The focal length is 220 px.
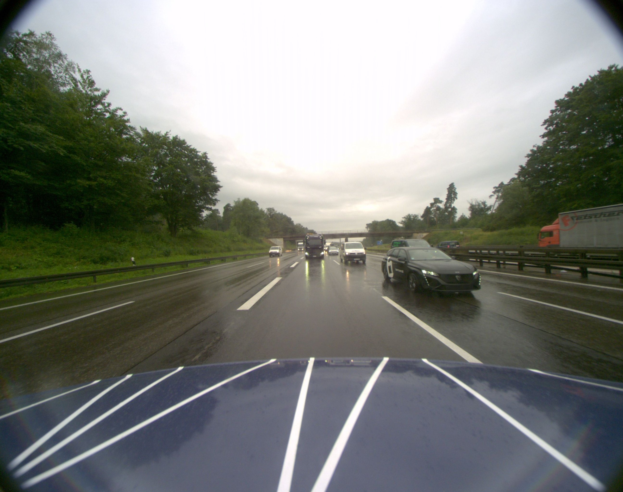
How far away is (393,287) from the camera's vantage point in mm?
8404

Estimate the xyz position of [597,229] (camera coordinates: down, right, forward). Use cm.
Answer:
(-150, 2291, 1760)

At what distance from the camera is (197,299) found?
7372mm

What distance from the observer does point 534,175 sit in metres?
46.5

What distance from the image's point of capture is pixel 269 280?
11.1 metres

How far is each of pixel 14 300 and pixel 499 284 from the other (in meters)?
18.7

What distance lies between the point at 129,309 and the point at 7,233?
15453 mm

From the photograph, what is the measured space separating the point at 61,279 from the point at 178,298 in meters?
7.27

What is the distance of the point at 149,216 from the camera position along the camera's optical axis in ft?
89.7

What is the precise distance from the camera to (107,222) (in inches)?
1156

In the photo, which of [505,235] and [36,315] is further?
[505,235]

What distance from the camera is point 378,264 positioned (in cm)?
1825

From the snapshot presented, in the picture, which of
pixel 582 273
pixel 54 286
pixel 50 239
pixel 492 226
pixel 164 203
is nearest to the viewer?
pixel 582 273

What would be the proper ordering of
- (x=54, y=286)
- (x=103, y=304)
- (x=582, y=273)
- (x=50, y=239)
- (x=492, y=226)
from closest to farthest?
(x=103, y=304) < (x=582, y=273) < (x=54, y=286) < (x=50, y=239) < (x=492, y=226)

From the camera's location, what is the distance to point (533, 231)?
1502 inches

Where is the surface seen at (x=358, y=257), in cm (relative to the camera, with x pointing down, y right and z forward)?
(83, 402, 1943)

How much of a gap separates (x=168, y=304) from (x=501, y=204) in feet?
253

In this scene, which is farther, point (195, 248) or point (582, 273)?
point (195, 248)

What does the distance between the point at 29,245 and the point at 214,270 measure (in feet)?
35.0

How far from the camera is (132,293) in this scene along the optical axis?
8991mm

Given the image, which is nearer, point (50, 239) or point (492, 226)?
point (50, 239)

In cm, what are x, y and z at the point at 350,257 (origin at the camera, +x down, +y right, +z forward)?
(81, 332, 1944)

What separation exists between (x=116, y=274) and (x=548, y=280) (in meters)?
21.3
